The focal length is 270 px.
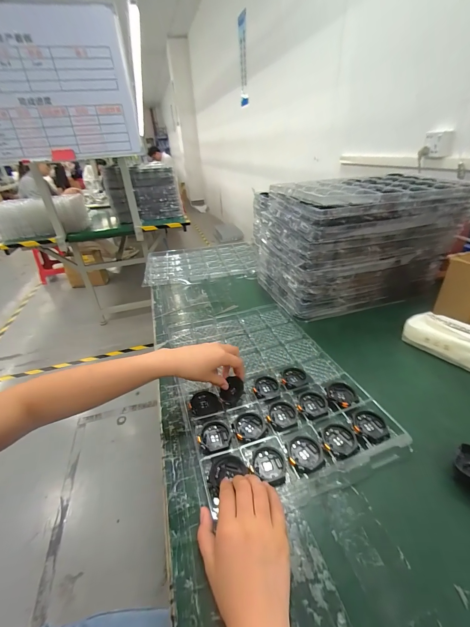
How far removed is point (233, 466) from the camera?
1.242ft

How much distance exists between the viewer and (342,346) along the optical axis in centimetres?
62.8

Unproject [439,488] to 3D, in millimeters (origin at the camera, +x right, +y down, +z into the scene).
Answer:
(269, 230, 359)

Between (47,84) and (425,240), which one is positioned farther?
(47,84)

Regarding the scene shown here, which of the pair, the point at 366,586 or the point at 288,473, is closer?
the point at 366,586

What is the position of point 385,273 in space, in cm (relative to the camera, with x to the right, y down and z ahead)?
(38.9, -10.3, 70.7)

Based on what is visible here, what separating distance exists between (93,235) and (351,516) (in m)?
2.025

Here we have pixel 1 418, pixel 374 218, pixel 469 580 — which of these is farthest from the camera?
pixel 374 218

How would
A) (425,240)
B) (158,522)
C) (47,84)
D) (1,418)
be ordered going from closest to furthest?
(1,418) → (425,240) → (158,522) → (47,84)

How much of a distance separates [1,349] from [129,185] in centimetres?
158.0

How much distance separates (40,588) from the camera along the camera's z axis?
85.1 cm

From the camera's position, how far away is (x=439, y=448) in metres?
0.405

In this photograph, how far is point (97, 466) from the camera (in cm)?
119.9

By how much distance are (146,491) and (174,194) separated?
5.516ft

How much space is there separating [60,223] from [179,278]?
46.82 inches

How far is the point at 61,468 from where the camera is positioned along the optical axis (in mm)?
1203

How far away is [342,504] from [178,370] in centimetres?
28.3

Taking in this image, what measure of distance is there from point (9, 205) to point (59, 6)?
1.059 metres

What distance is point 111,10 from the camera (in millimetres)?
1352

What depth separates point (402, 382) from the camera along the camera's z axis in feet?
1.708

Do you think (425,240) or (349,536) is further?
(425,240)

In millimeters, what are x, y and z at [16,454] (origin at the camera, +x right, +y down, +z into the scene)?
(-1005, 648, 1262)

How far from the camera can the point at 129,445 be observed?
128.2 centimetres
